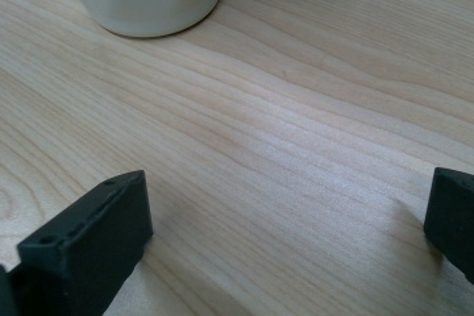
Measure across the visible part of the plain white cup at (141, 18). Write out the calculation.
True span: about 4.9 cm
Edge pixels: (94, 18), (202, 18)
Span in pixels = 202 - 94 = 108 px
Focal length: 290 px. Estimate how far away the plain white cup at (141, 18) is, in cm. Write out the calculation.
Depth = focal length * true span / span in pixels = 290 * 4.9 / 108 = 13.2 cm
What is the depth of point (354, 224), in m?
0.097
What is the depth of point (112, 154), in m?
0.109
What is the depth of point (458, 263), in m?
0.073
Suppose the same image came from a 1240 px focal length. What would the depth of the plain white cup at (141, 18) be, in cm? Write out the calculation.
Depth = focal length * true span / span in pixels = 1240 * 4.9 / 108 = 56.3 cm
